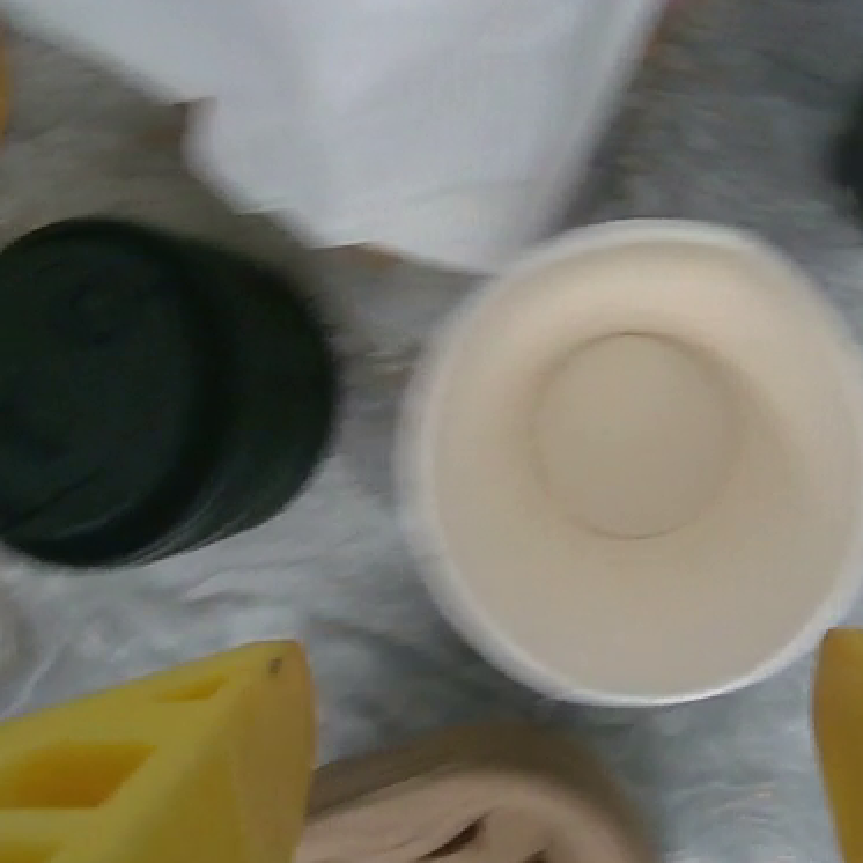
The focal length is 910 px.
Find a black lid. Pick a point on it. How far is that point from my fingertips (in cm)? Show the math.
Where the fingertips would meet: at (564, 681), depth ≈ 9.3 cm
Black lid: at (70, 401), depth ≈ 22.2 cm
Forward = object depth - fingertip depth = 22.2 - 9.3 = 12.9 cm
Right of the fingertips ≈ -12.1 cm
Down from the fingertips ≈ -2.0 cm
Distance = √(forward² + right² + down²) = √(12.9² + (-12.1)² + (-2.0)²) = 17.8 cm
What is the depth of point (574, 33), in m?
0.203
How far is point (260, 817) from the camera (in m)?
0.079
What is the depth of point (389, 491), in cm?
27.9
